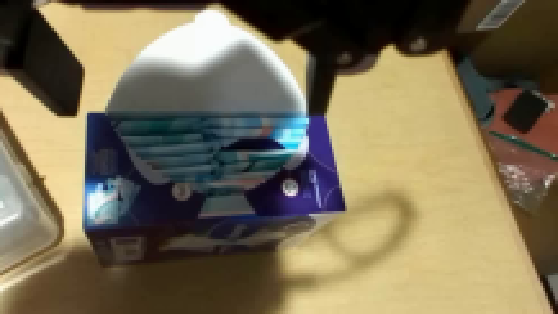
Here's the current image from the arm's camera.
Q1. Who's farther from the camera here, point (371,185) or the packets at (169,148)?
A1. point (371,185)

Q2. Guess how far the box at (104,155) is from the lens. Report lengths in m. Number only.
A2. 0.309

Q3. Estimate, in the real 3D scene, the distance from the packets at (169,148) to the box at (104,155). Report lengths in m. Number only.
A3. 0.048

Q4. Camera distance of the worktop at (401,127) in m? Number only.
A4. 0.595

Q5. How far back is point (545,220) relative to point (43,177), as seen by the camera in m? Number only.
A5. 0.353

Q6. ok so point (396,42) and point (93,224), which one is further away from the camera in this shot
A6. point (93,224)

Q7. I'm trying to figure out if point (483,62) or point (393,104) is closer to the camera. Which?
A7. point (393,104)

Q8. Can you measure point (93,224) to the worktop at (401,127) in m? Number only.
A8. 0.442

